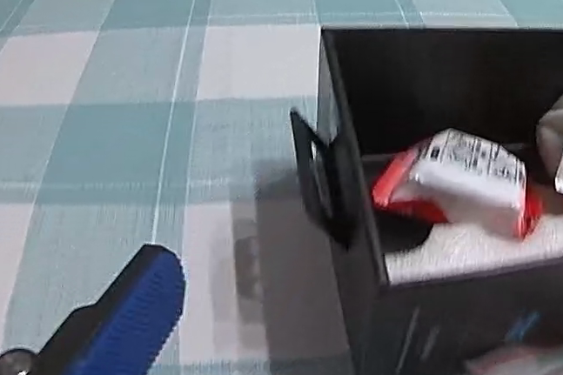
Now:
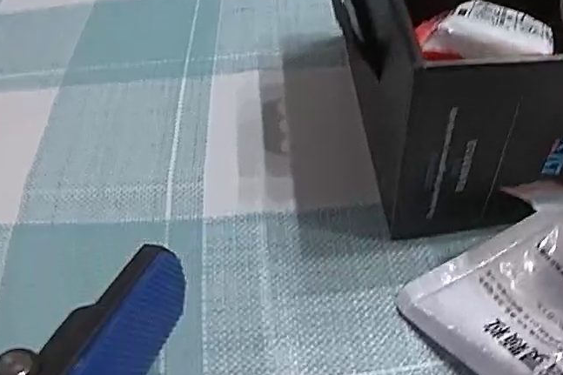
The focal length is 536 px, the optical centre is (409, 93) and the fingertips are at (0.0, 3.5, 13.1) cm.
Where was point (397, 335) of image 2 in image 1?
out of view
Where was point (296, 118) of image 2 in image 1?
[268, 259]
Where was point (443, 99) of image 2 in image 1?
[406, 305]
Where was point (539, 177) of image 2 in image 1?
[503, 343]
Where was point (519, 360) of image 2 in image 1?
out of view
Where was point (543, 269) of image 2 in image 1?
out of view
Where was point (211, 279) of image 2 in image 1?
out of view
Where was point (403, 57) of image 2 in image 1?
[366, 247]
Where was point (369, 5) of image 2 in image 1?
[337, 166]
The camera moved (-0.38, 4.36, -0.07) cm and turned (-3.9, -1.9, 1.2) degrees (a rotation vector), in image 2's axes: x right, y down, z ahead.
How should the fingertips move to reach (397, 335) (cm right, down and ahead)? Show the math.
In image 1: out of view, so can't triangulate
Depth by eye: about 14.7 cm
Right of the camera: about -0.4 cm
Down from the camera: about 7.2 cm
Offset = (right, down, depth) - fingertips = (-0.4, 7.2, 14.7) - (0.0, 3.5, 13.1) = (-0.4, 3.7, 1.6) cm
Would closing now pinch that exact spot? no
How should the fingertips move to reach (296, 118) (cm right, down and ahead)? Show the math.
In image 1: (268, 259)
Lens distortion: too large to triangulate
Depth by eye: about 21.1 cm
Right of the camera: about -4.6 cm
Down from the camera: about 1.0 cm
Offset = (right, down, depth) - fingertips = (-4.6, 1.0, 21.1) - (0.0, 3.5, 13.1) = (-4.6, -2.5, 8.0) cm
Would closing now pinch that exact spot? no
